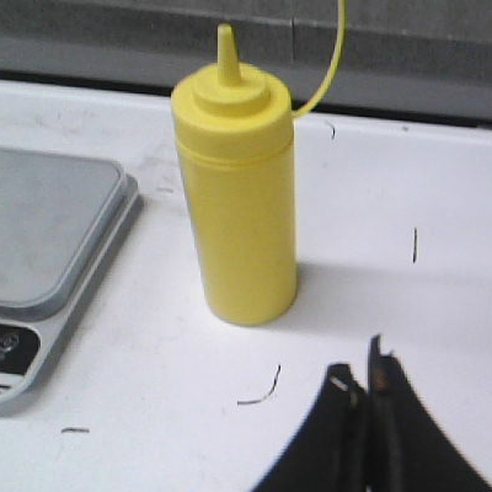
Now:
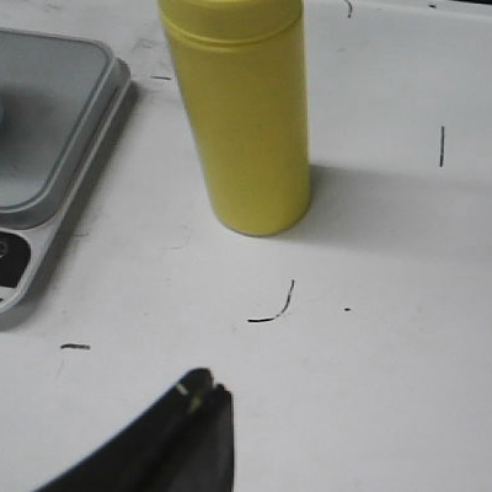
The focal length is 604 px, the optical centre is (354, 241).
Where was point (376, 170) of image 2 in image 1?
[356, 267]
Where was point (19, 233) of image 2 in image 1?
[29, 326]
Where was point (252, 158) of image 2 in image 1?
[245, 254]
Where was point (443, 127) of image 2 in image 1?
[415, 228]
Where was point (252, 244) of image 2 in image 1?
[243, 334]
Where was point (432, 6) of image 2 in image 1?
[405, 129]
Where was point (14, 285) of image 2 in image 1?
[22, 374]
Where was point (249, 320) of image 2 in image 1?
[238, 402]
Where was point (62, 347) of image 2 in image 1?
[62, 431]
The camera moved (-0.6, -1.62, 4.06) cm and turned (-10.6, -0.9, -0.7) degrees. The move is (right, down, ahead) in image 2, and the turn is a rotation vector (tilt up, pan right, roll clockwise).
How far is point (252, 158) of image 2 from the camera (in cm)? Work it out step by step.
In image 1: (245, 254)
Lens distortion: small
With the camera's turn undone = (245, 254) rotated by (10.6, 0.9, 0.7) degrees = (254, 140)
Disparity in y = 140 - 158 = -18 px
Pixels from centre = 140 - 241 = -101 px
Depth = (focal length × move down - pixels from centre × move ahead) / disparity = (604 × (-1.62) - (-101) × 4.06) / (-18) = (-978.48 - (-410.06)) / (-18) = -568.42 / (-18) = 31.6 cm
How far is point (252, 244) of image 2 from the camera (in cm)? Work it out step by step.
In image 1: (243, 334)
Lens distortion: small
With the camera's turn undone = (243, 334) rotated by (10.6, 0.9, 0.7) degrees = (254, 220)
Disparity in y = 220 - 244 = -24 px
Pixels from centre = 220 - 241 = -21 px
Depth = (focal length × move down - pixels from centre × move ahead) / disparity = (604 × (-1.62) - (-21) × 4.06) / (-24) = (-978.48 - (-85.26)) / (-24) = -893.22 / (-24) = 37.2 cm
